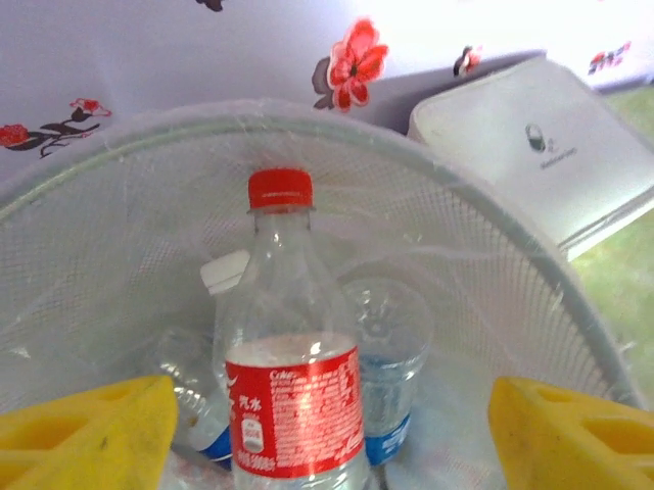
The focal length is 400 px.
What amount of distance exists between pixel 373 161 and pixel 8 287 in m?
0.154

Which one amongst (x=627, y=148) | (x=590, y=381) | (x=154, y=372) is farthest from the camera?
(x=627, y=148)

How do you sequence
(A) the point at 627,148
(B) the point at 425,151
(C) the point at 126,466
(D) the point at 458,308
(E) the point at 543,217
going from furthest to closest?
1. (A) the point at 627,148
2. (E) the point at 543,217
3. (D) the point at 458,308
4. (B) the point at 425,151
5. (C) the point at 126,466

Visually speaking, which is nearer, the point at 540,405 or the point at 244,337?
the point at 540,405

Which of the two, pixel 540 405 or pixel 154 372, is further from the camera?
pixel 154 372

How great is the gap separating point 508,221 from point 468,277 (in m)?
0.033

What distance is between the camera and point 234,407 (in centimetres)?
16.5

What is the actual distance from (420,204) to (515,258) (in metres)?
0.046

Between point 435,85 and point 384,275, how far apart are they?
38.0 cm

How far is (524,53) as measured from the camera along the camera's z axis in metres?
0.520

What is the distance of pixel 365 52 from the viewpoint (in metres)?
0.433

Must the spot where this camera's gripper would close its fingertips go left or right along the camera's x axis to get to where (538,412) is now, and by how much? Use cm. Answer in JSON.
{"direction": "right", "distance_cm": 3.9}

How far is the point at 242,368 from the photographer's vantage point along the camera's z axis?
16.1cm

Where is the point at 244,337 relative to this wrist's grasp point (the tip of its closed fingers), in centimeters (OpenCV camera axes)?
(-3.5, 0.9, 7.2)

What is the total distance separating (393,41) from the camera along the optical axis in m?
0.432

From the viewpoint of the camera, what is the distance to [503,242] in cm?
16.8

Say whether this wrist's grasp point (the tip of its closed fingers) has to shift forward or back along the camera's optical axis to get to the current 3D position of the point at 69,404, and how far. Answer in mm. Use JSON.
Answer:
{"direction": "back", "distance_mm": 23}

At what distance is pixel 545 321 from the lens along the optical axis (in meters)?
0.162

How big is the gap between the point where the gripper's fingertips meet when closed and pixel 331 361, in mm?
69

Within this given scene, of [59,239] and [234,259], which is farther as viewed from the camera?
[234,259]

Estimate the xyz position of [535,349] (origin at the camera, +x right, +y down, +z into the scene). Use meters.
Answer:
(0.088, 0.044, 0.168)

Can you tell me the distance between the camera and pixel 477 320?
191mm

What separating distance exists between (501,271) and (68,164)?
0.590ft

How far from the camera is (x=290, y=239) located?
18.6 centimetres

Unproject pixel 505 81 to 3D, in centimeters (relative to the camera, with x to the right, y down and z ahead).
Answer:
(22.0, -20.2, 49.1)

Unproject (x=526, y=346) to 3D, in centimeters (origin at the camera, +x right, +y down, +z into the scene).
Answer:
(8.6, 4.4, 17.2)

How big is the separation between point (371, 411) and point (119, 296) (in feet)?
0.528
